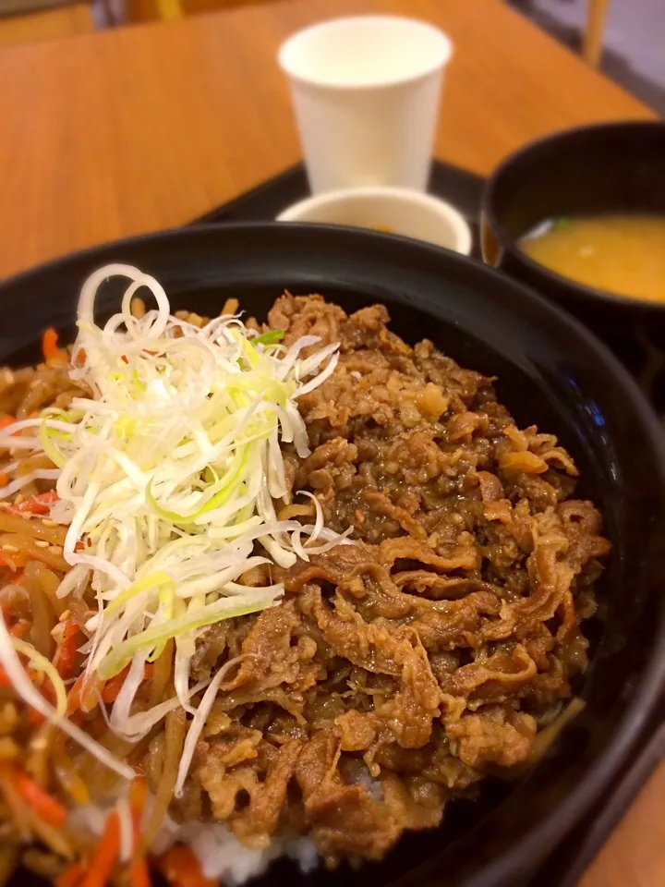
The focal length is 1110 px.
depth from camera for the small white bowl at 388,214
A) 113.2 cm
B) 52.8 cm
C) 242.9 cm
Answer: B
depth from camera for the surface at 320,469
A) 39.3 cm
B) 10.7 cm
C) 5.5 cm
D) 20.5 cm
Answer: A
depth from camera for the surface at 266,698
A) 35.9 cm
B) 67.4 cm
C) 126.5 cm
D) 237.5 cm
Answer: A
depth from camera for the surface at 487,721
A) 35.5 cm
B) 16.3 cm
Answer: A
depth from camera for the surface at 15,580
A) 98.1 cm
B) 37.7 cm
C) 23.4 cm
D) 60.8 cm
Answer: B
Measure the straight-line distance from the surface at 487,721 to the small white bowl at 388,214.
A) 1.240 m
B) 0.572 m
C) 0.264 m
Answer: C
